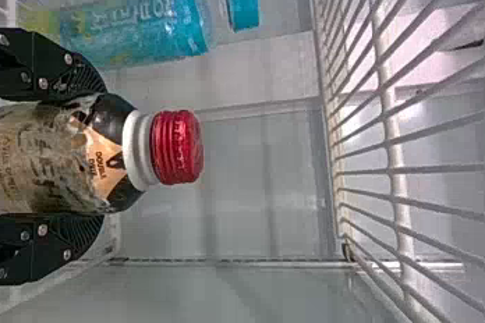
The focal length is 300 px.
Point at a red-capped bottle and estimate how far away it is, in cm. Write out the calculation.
Position in the image: (73, 158)
Opposite edges: (77, 99), (77, 212)
Span in pixels = 212 - 99 = 113 px
Actual span ≈ 5.6 cm
Depth = focal length × actual span / span in pixels = 300 × 5.6 / 113 = 14.9 cm
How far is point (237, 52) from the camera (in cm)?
38.3
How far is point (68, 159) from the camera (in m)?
0.139
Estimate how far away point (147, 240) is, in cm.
39.4
